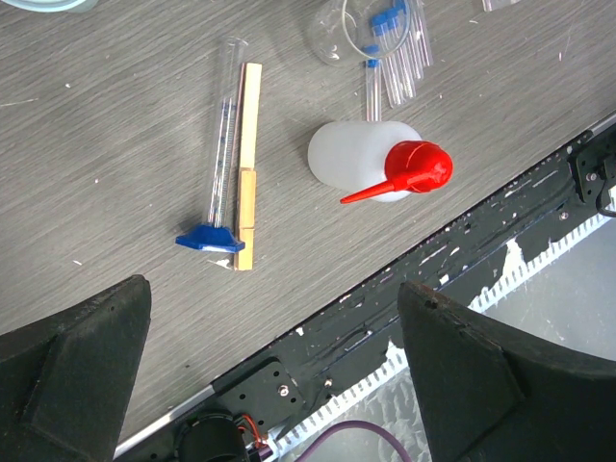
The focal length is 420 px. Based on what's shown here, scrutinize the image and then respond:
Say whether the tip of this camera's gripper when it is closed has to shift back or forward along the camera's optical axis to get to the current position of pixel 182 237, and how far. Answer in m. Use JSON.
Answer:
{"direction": "forward", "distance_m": 0.179}

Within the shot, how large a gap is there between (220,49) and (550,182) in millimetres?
407

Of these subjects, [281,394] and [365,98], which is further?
[281,394]

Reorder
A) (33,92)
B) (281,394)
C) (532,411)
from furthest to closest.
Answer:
(281,394) > (33,92) > (532,411)

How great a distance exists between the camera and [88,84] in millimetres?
301

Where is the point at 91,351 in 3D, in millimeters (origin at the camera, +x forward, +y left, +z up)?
(98, 53, -30)

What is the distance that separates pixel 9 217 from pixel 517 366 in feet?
1.147

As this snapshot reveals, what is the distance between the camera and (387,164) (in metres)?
0.281

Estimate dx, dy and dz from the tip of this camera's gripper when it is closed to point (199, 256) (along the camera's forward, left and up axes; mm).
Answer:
(218, 84, -4)

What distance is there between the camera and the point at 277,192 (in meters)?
0.380

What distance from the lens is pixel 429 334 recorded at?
119 mm

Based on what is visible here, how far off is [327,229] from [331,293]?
0.068 meters

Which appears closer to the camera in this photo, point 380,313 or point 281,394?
point 281,394

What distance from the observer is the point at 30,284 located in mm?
318

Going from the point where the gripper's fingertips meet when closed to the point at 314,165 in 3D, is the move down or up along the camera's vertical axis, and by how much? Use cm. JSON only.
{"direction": "up", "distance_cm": 7.7}

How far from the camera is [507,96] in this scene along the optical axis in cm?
45.5

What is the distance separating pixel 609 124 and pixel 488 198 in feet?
0.620

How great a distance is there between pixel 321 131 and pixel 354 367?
25.7 centimetres

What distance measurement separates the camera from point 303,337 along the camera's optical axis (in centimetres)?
42.9

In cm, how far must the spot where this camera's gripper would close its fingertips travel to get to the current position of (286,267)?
25.4

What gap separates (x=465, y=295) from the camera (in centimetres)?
49.8

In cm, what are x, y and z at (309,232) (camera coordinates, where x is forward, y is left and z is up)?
(40.3, -0.1, -0.1)

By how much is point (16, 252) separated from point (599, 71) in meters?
0.623

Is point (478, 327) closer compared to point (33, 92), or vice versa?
point (478, 327)

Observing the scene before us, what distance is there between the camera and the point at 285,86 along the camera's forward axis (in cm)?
36.0

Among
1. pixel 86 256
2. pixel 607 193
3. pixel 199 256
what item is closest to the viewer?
pixel 86 256

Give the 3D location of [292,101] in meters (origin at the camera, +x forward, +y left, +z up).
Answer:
(0.366, 0.014, 0.114)
